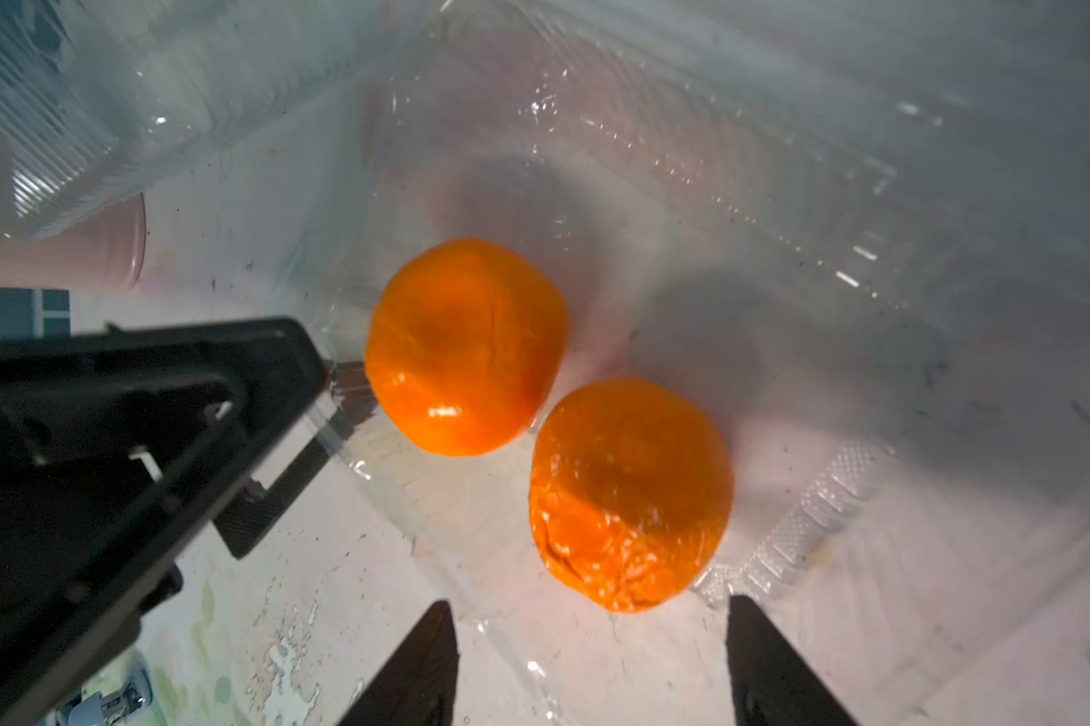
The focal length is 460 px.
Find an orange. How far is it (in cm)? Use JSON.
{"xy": [629, 463], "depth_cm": 11.0}
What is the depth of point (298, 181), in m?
0.239
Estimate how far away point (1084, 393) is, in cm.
10.4
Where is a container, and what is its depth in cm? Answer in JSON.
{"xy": [932, 305], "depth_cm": 11.7}
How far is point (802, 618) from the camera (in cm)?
13.5
